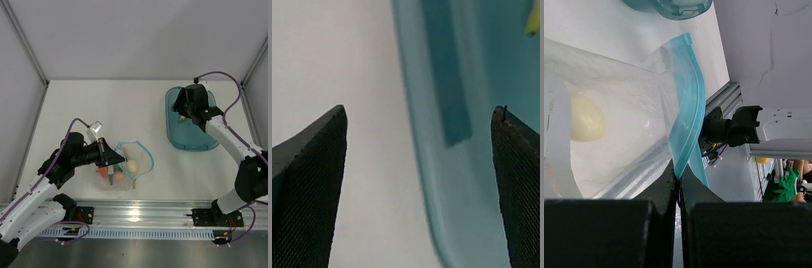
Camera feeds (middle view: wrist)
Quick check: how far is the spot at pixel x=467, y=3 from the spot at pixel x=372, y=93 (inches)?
Approximately 4.6 inches

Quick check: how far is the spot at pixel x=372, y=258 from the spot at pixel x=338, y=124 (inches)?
Approximately 10.7 inches

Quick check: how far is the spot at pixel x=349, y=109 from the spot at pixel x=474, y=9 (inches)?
Approximately 5.7 inches

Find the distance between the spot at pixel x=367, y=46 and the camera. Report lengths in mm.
Approximately 357 millimeters

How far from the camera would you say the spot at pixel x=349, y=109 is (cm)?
Approximately 37.1 centimeters

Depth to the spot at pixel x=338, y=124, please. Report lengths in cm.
Approximately 13.1 centimeters

